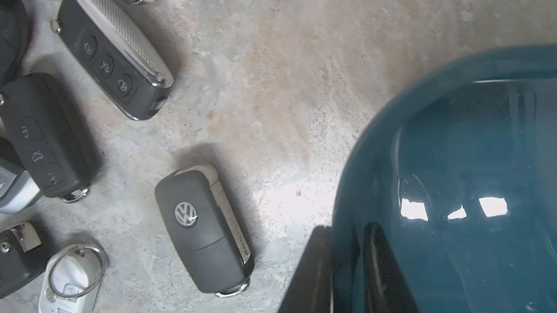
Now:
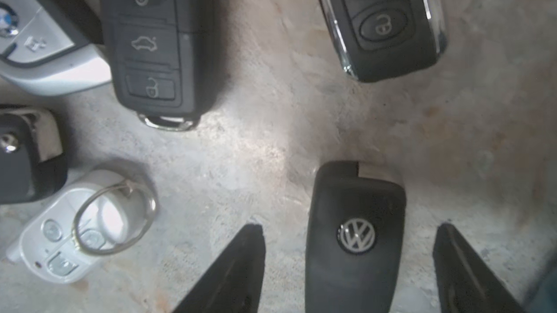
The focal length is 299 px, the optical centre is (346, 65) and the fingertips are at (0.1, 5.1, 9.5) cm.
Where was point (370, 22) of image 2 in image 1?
[117, 87]
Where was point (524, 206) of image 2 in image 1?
[300, 146]
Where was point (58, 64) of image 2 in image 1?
[14, 190]
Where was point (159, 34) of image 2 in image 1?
[40, 147]
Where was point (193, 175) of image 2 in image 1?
[114, 224]
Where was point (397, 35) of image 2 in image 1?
[131, 87]
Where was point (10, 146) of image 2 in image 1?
[6, 249]
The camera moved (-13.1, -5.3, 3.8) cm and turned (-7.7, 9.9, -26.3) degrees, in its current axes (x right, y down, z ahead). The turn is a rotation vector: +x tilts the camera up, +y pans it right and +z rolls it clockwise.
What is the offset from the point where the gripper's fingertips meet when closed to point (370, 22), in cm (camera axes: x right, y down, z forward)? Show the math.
Same point in image 1: (117, 87)
Lens distortion: small
With the camera's turn undone = (117, 87) rotated by (7.7, -9.9, 26.3) degrees = (43, -89)
Parallax in x = 43 - 370 = -327 px
Pixels from centre = 43 - 346 = -303 px
Depth = (focal length × move right - pixels from centre × move ahead) / parallax = (299 × (-13.1) - (-303) × 3.8) / (-327) = (-3916.9 - (-1151.4)) / (-327) = -2765.5 / (-327) = 8.5 cm
Right of the camera = (x - centre x) × depth / focal length = (370 - 346) × 8.5 / 299 = 0.7 cm
Down from the camera = (y - centre y) × depth / focal length = (22 - 65) × 8.5 / 299 = -1.2 cm
Offset = (right, down, depth) - fingertips = (0.7, -1.2, 8.5) - (0.1, 5.1, 9.5) = (0.6, -6.3, -1.0) cm
Between the fingers? no
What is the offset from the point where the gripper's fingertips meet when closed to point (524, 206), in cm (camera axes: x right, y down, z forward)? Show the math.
Same point in image 1: (300, 146)
Lens distortion: small
With the camera's turn undone = (300, 146) rotated by (7.7, -9.9, 26.3) degrees = (225, 67)
Parallax in x = 225 - 524 = -299 px
Pixels from centre = 225 - 346 = -121 px
Depth = (focal length × move right - pixels from centre × move ahead) / parallax = (299 × (-13.1) - (-121) × 3.8) / (-299) = (-3916.9 - (-459.8)) / (-299) = -3457.1 / (-299) = 11.6 cm
Right of the camera ≈ 7.0 cm
Down from the camera ≈ 5.1 cm
Offset = (right, down, depth) - fingertips = (7.0, 5.1, 11.6) - (0.1, 5.1, 9.5) = (6.9, 0.0, 2.1) cm
Between the fingers? no
